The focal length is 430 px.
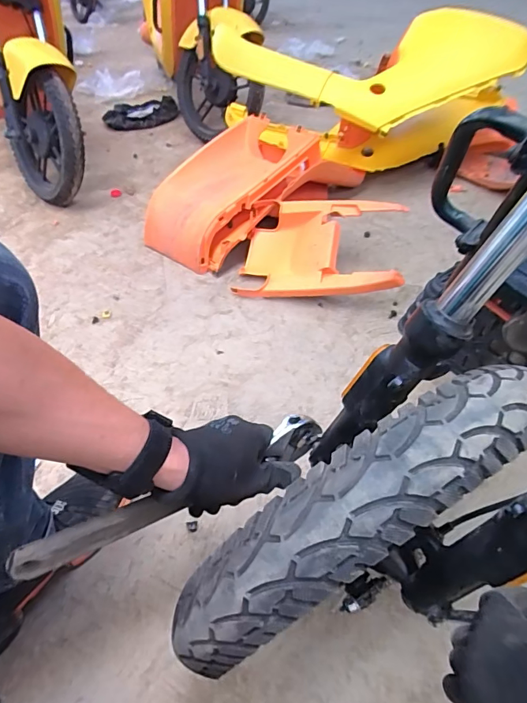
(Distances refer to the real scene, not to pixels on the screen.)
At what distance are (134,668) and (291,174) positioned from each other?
1042 millimetres

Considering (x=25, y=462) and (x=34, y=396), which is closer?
(x=34, y=396)

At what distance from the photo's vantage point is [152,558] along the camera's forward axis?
1.930ft

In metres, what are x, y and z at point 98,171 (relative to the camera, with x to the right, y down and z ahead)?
(-0.618, -0.677, 1.618)

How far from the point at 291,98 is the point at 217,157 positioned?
3.146 feet

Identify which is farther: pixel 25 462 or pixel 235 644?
pixel 25 462

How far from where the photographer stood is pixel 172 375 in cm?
82.1

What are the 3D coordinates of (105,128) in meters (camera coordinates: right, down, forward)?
(-0.676, -0.956, 1.845)

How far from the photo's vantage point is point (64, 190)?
4.071 ft

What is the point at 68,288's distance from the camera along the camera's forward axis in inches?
41.37

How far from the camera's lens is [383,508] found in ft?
0.784

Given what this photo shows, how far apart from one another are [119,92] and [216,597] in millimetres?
2516

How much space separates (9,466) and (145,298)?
2.089 ft

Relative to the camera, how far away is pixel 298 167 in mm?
1099

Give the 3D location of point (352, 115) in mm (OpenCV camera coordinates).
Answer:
(244, -647, 1180)

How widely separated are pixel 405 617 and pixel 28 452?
0.482 metres

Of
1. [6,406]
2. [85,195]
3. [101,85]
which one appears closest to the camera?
[6,406]

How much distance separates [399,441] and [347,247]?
936 mm

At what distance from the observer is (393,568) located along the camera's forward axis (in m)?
0.388

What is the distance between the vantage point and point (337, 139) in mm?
1346

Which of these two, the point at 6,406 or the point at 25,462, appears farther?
the point at 25,462

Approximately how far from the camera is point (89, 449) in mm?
302

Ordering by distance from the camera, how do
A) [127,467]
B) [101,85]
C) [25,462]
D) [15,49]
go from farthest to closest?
[101,85] > [15,49] > [25,462] > [127,467]
